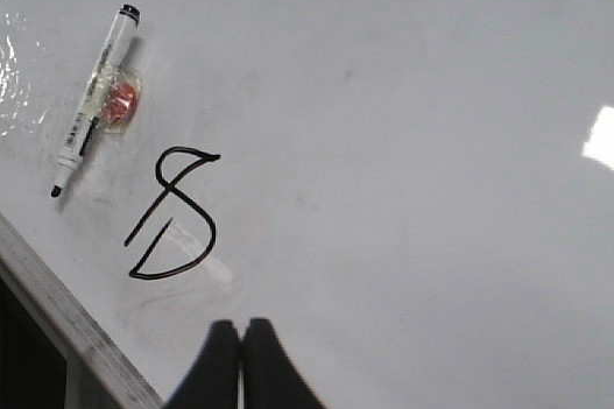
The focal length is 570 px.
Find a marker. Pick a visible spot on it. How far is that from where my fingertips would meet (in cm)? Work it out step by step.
Where the fingertips would meet: pixel (249, 359), depth ~ 11.7 cm
Marker: pixel (126, 21), depth ~ 38.3 cm
Ahead = object depth - fingertip depth = 38.3 - 11.7 = 26.6 cm
Right of the fingertips ~ -8.0 cm
Down from the fingertips ~ -15.4 cm
Distance = sqrt(ahead**2 + right**2 + down**2) = sqrt(26.6**2 + (-8.0)**2 + (-15.4)**2) = 31.8 cm
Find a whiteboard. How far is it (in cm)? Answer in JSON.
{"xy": [400, 99], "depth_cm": 30.4}
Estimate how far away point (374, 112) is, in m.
0.308
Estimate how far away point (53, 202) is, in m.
0.389
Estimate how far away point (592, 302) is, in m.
0.236
